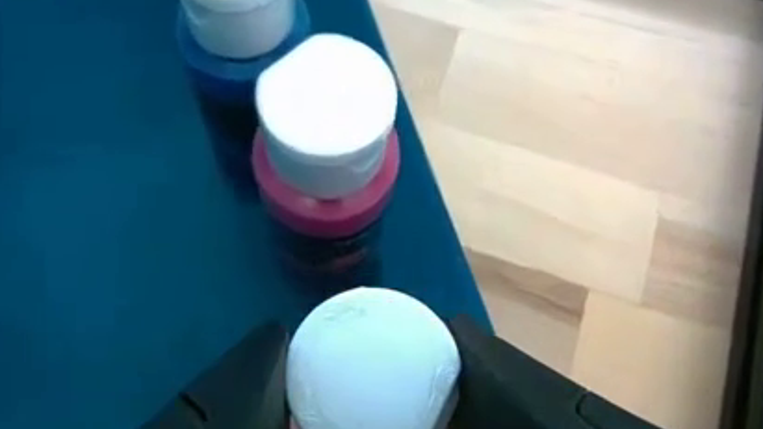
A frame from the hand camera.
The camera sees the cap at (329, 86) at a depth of eleven centimetres.
